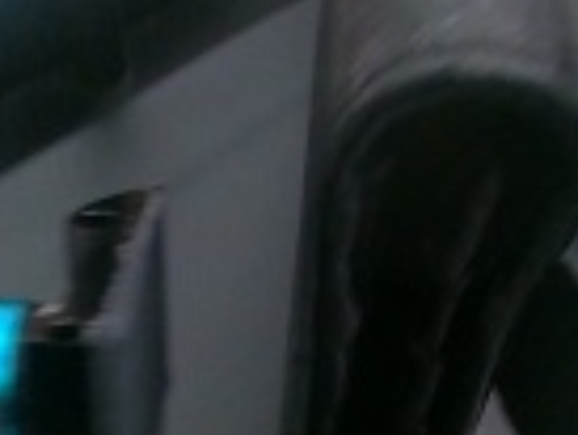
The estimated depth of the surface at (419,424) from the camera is 8.2cm.
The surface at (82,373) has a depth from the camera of 7.6cm.
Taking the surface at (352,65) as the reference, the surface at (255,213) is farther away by 12.1cm.
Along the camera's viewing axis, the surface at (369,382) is 7.7cm out.
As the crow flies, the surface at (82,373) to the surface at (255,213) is 10.9cm.
